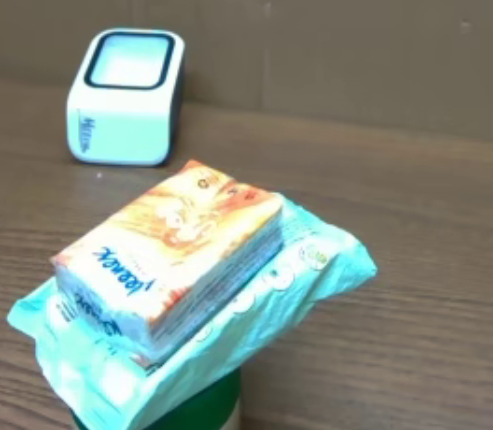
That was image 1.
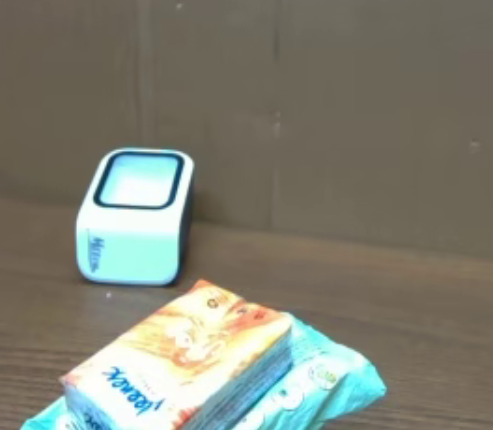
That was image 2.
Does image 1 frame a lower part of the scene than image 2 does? Yes
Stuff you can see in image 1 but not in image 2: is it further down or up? Down
